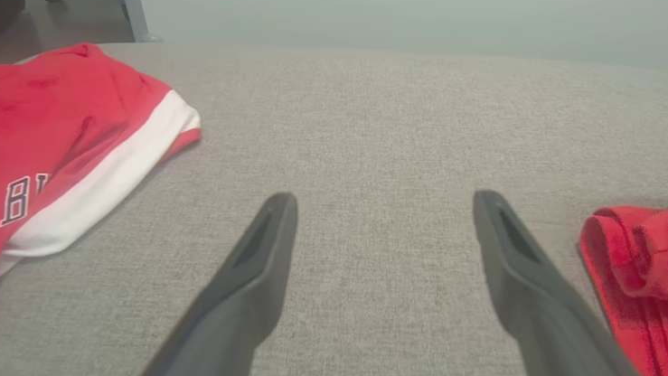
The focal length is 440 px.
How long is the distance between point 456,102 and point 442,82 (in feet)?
0.142

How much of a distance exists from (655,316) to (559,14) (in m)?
0.655

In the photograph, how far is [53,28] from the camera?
5.229ft

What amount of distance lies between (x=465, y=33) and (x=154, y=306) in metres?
0.681

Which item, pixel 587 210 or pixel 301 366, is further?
pixel 587 210

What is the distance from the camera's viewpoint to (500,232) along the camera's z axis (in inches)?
3.39

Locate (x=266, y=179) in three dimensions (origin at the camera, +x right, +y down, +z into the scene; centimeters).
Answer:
(-4.0, -0.5, 27.3)

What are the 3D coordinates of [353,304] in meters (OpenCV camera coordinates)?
(0.009, 0.054, 0.207)

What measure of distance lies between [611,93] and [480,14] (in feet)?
1.316

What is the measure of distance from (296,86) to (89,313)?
0.225 meters

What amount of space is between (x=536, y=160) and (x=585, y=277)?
0.096m

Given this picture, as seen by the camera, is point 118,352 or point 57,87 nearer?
point 118,352

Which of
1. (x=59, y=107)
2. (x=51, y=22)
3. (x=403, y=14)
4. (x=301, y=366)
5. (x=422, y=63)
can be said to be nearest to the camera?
(x=301, y=366)

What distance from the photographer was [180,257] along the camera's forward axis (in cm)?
23.1

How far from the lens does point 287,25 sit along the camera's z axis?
0.765 metres

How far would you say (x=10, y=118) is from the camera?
0.285 m

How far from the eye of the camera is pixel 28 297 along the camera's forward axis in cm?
21.9

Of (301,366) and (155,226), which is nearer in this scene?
(301,366)

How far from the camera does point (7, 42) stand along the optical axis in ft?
4.913

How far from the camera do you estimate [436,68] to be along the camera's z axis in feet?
1.354

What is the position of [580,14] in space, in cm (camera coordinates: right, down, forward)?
(40.9, -28.9, 68.4)

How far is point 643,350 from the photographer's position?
0.572 ft

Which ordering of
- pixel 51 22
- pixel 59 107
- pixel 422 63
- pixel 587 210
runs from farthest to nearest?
1. pixel 51 22
2. pixel 422 63
3. pixel 59 107
4. pixel 587 210
